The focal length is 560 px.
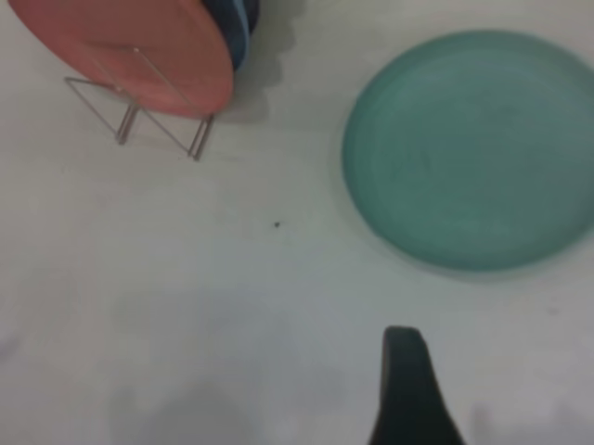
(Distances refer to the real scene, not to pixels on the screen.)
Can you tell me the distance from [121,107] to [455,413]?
414 millimetres

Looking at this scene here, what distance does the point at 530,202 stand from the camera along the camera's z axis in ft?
1.351

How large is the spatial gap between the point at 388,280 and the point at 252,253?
0.373ft

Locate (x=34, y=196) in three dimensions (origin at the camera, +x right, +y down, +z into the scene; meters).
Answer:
(-0.250, -0.030, 0.554)

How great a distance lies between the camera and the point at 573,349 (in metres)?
0.373

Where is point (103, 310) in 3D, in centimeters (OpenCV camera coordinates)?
(-16.1, 7.1, 48.4)

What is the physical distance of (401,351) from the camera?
11.1cm

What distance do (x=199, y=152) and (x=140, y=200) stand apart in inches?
2.72

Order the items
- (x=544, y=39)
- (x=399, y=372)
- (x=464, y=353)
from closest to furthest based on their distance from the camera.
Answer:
(x=399, y=372), (x=464, y=353), (x=544, y=39)

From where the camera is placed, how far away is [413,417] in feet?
0.295

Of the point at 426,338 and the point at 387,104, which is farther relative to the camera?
the point at 387,104

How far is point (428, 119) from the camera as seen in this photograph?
0.460 meters

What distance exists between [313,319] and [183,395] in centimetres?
11.6

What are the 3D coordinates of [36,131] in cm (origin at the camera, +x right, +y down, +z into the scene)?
(-26.3, -9.9, 58.6)

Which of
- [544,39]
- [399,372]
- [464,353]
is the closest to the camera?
[399,372]

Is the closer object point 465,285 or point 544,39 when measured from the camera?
point 465,285

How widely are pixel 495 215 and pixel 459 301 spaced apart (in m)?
0.069

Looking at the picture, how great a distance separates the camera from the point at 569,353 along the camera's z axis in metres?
0.372

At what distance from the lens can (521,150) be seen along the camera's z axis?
0.428 m

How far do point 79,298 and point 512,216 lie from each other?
1.187 feet

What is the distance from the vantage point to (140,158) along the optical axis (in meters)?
0.536

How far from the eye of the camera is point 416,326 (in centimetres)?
40.6

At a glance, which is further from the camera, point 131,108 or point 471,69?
point 131,108
